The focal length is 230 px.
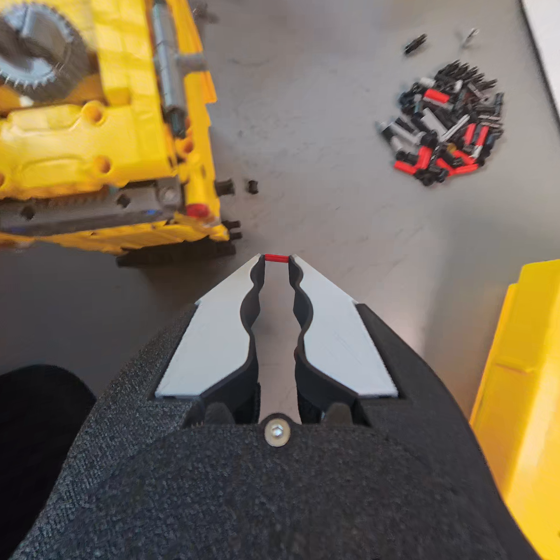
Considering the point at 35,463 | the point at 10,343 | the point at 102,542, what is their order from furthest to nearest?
the point at 10,343, the point at 35,463, the point at 102,542

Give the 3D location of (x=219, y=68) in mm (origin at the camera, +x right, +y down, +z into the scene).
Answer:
(-46, -161, 178)

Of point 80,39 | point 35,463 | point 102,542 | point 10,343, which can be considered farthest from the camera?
point 10,343

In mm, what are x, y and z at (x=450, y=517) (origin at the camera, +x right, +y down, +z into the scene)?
(29, 41, 40)

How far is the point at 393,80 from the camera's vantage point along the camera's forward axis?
0.18 metres

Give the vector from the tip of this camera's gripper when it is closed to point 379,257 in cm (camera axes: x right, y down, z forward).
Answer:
(7.5, -0.2, 2.4)

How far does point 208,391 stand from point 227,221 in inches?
4.86

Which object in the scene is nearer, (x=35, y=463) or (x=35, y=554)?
(x=35, y=554)

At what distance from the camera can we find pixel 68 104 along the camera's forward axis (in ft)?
0.26

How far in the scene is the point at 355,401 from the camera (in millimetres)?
62

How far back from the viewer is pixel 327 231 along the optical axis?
0.18m

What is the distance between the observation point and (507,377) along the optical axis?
0.452 ft

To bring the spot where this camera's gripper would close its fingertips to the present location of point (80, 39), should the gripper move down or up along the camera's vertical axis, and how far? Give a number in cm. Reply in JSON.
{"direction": "up", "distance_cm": 6.2}

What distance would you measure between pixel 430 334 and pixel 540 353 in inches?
2.24

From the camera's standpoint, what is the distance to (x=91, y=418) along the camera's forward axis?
5.7 cm

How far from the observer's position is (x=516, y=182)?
0.584 ft

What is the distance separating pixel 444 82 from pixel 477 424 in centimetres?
23.8

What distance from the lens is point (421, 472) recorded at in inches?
1.80

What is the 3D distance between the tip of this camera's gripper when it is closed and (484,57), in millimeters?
221

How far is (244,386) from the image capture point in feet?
0.23

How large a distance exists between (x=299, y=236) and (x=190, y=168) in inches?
4.17

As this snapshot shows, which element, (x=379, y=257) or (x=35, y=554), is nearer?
(x=35, y=554)

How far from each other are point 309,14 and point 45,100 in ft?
0.67

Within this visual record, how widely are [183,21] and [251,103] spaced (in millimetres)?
93

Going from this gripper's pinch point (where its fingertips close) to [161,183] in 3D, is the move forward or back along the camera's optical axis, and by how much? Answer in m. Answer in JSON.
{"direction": "back", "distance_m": 0.071}

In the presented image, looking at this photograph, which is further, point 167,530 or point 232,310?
point 232,310

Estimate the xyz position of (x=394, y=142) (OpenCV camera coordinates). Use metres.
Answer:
(0.084, -0.101, 0.173)
